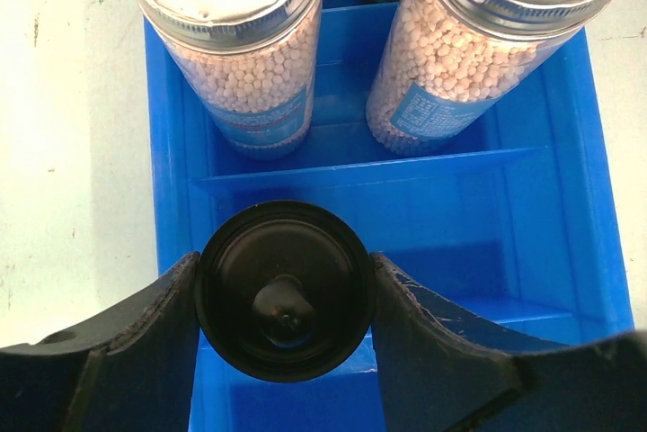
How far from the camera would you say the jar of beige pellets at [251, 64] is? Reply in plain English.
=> The jar of beige pellets at [251, 64] lies at roughly 4.9 inches from the camera.
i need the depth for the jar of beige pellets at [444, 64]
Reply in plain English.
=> From the viewpoint of this photo, the jar of beige pellets at [444, 64] is 5.5 inches away.
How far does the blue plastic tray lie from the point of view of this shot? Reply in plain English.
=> The distance between the lens and the blue plastic tray is 9.1 inches.
